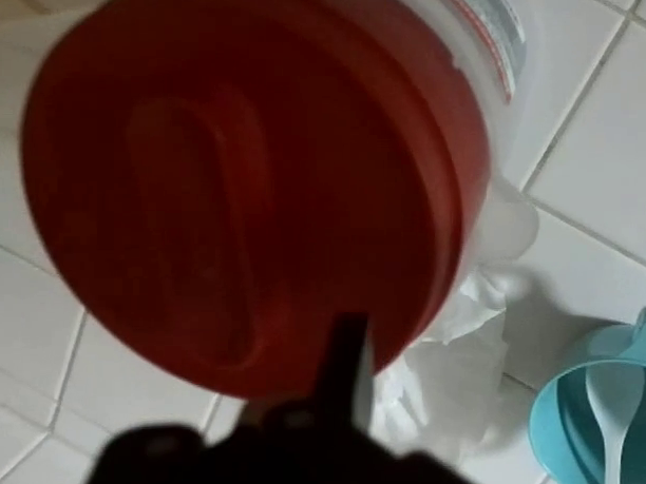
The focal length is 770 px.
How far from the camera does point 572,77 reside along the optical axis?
0.389 meters

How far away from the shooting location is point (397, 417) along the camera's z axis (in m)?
0.487

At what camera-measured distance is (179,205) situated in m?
0.189

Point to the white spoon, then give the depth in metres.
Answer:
(611,415), 0.426 metres

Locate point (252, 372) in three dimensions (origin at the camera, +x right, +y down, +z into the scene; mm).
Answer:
(-18, 35, 213)

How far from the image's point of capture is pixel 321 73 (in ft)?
0.571

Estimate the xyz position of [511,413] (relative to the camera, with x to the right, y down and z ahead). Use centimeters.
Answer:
(12.2, 11.2, 48.9)

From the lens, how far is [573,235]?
424mm

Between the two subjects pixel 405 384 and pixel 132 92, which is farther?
pixel 405 384

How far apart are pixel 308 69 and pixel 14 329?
0.509 m

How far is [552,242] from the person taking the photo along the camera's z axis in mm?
430

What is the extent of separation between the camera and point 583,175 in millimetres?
408

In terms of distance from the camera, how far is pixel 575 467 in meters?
0.431

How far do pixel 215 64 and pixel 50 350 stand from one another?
1.592 ft

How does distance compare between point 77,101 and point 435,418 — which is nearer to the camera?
point 77,101

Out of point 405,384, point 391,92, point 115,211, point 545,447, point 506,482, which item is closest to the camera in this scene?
point 391,92

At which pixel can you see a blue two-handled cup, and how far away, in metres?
[548,427], 0.428 metres

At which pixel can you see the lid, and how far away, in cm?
[225,179], 18.1 cm

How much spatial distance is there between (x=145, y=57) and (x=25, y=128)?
0.041 m
